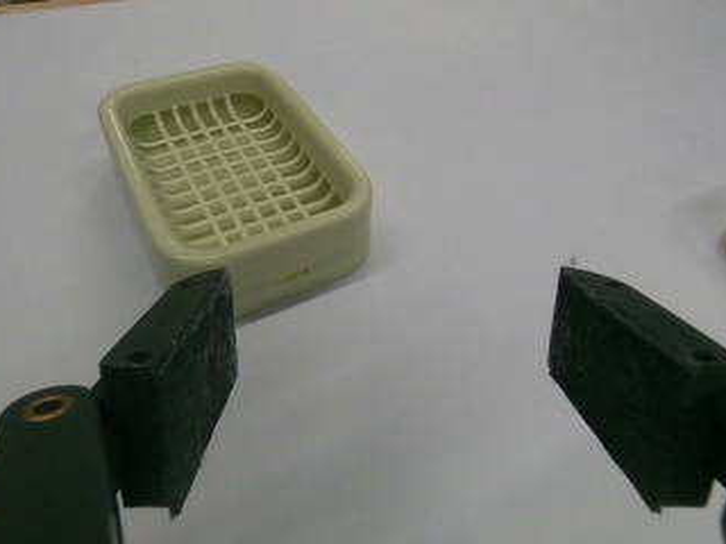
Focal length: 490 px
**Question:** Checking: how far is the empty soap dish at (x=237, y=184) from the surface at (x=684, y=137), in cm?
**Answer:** Estimated: 26 cm.

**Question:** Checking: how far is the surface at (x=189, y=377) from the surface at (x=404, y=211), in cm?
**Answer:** Estimated: 17 cm.

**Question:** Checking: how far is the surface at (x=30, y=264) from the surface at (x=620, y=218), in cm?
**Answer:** Estimated: 26 cm.

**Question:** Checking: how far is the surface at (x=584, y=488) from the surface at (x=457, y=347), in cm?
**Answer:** Estimated: 6 cm.

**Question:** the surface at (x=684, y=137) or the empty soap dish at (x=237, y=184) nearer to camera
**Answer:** The empty soap dish at (x=237, y=184).

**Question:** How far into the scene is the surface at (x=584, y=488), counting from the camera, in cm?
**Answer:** Somewhere near 15 cm.

